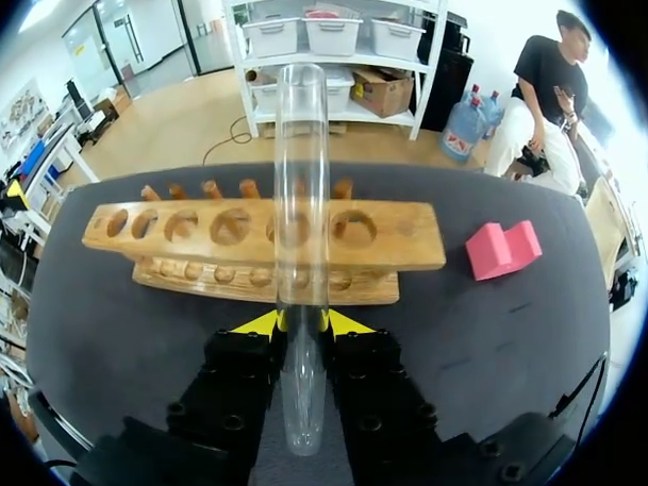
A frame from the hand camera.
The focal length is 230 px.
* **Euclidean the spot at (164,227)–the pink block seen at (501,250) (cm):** 25.0
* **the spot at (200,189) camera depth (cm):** 21.8
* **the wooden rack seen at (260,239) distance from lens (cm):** 10.0
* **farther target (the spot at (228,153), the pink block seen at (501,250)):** spot at (228,153)
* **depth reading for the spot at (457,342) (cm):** 15.5
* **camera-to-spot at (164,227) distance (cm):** 10.2
